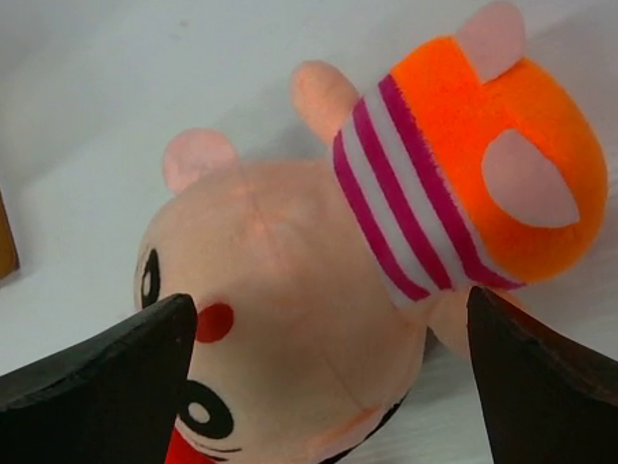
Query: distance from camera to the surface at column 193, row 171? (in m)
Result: around 0.210 metres
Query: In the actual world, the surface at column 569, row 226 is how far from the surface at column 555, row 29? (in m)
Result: around 0.101 metres
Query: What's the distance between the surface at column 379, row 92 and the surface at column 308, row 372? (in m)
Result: around 0.090 metres
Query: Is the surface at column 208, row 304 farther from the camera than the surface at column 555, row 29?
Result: no
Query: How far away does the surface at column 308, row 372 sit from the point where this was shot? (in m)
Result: around 0.156 metres
